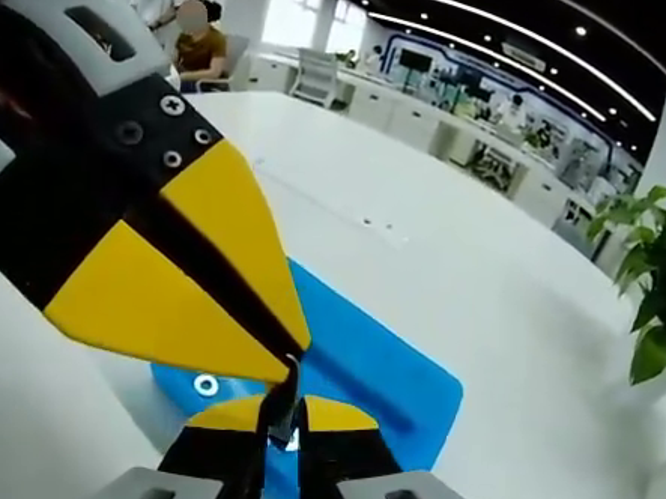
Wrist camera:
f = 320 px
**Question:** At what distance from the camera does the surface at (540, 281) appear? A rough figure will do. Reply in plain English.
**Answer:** It's 47 cm away.

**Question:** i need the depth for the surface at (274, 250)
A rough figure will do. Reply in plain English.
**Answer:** It's 6 cm away.

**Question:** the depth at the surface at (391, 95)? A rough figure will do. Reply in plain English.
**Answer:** Approximately 238 cm.

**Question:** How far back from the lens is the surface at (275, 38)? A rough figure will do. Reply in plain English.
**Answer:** I'd estimate 409 cm.

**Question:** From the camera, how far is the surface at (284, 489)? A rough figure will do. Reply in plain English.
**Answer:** Close to 13 cm.

